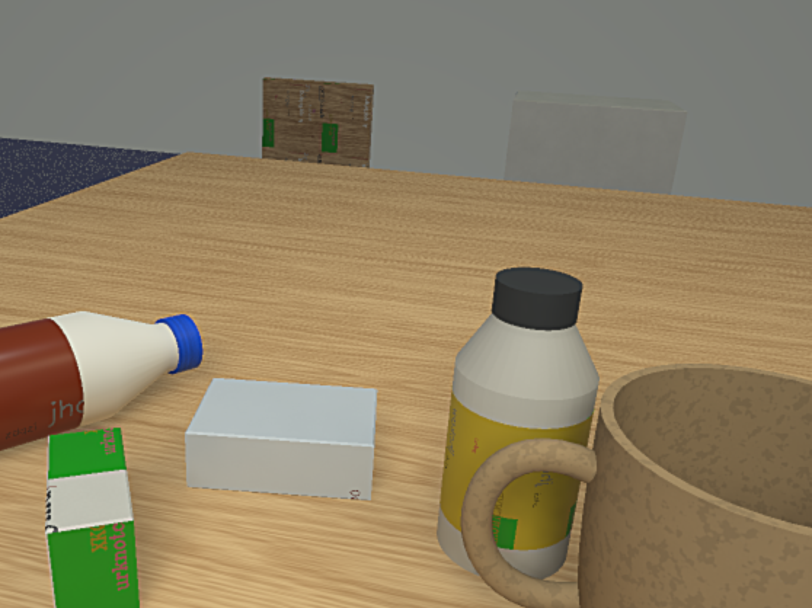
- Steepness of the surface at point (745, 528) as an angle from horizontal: 90°
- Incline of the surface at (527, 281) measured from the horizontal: 0°
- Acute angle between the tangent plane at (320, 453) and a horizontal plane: 90°
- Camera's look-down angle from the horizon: 20°
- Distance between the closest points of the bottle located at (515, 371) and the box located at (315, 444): 3.1 cm
